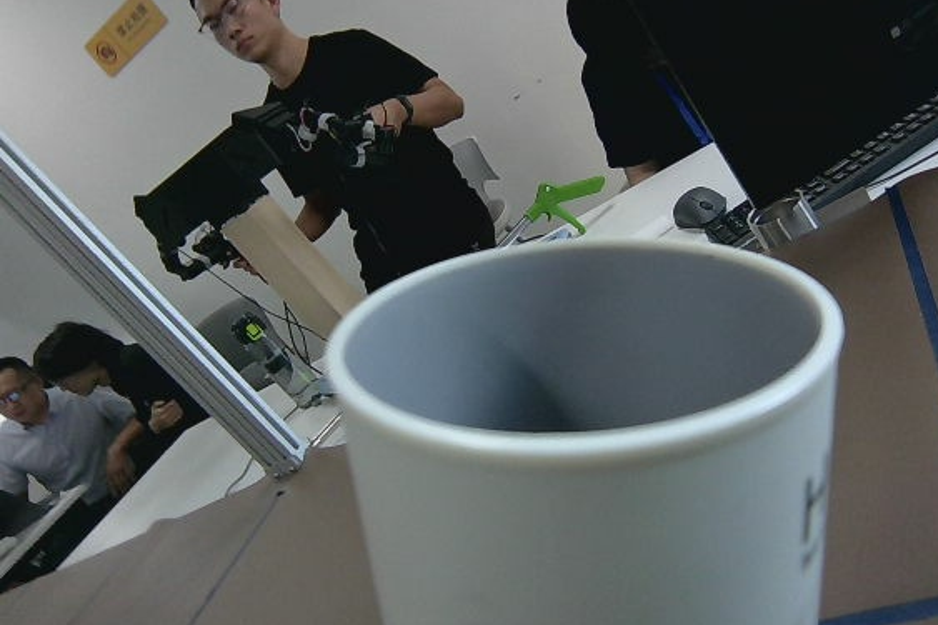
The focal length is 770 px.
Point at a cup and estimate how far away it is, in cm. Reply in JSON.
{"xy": [617, 519], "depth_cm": 8.9}
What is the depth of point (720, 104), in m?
0.678
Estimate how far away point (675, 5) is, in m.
0.643
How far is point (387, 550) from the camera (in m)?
0.102
